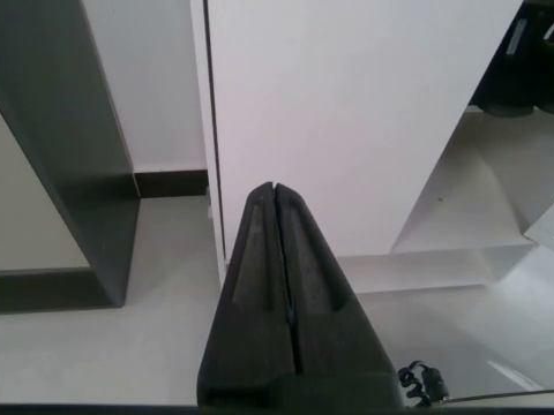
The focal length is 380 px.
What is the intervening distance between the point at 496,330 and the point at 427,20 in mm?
546

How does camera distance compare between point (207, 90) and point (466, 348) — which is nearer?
point (207, 90)

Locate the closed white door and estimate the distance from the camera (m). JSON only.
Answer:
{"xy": [360, 104], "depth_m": 0.367}

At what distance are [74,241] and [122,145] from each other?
250 mm

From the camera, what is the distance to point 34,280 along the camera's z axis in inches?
24.10

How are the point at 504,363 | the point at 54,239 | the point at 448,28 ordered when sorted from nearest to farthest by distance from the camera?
the point at 448,28 → the point at 54,239 → the point at 504,363

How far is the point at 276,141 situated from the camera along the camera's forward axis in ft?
1.274

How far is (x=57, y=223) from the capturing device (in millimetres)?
443

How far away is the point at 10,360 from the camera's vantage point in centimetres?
55.5

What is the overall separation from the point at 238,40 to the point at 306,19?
0.183 feet

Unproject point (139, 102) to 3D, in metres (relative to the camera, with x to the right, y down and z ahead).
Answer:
(-0.233, -0.178, 0.622)

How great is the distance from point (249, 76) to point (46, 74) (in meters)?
0.241

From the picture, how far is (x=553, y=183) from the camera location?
1.788 ft

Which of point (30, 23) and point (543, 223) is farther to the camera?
point (543, 223)

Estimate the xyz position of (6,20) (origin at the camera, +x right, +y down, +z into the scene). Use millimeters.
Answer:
(-246, -171, 324)

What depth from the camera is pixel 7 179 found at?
1.253 feet

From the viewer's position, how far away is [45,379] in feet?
1.778

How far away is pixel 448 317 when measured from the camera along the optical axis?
2.173 feet
